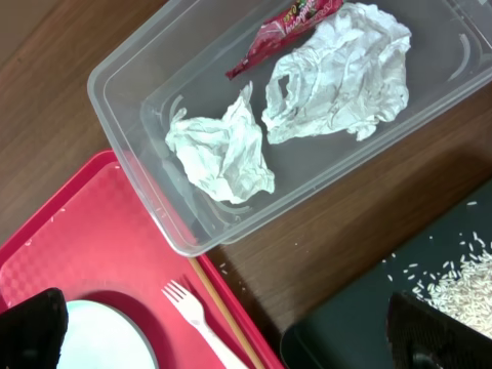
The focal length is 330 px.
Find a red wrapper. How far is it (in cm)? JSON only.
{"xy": [280, 37], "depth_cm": 31.6}
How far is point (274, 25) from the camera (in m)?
0.32
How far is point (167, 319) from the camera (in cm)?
37.0
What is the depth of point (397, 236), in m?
0.30
